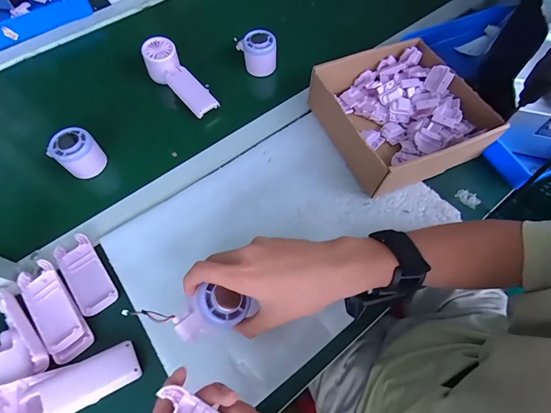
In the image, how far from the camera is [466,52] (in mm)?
579

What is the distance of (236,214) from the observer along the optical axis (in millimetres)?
433

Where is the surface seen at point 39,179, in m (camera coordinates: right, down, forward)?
(-0.567, -0.064, 0.764)

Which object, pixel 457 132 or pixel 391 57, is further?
pixel 391 57

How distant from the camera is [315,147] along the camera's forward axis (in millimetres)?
491

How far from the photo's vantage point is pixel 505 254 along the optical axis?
1.026ft

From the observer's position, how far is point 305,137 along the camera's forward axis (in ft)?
1.63

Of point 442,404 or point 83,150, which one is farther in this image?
point 83,150

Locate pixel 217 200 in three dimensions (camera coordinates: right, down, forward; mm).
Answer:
(-81, -9, 439)

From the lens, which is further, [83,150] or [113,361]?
[83,150]

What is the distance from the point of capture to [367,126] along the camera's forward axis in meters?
0.51

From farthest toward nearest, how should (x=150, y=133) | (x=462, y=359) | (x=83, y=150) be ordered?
1. (x=150, y=133)
2. (x=83, y=150)
3. (x=462, y=359)

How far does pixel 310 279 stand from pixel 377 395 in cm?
26.7

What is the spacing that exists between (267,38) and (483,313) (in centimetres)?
57.2

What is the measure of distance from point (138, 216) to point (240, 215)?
0.450 ft

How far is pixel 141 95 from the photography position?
2.503 feet

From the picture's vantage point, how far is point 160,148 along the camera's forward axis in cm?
83.3

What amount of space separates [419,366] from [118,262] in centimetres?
41.4

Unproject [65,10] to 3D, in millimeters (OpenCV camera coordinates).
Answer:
(-432, -403, 653)

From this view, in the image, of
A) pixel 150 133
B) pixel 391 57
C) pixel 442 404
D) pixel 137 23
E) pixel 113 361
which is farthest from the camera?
pixel 137 23

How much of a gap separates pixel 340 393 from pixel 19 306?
0.44 meters

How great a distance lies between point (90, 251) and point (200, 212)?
5.83 inches

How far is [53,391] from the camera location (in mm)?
318
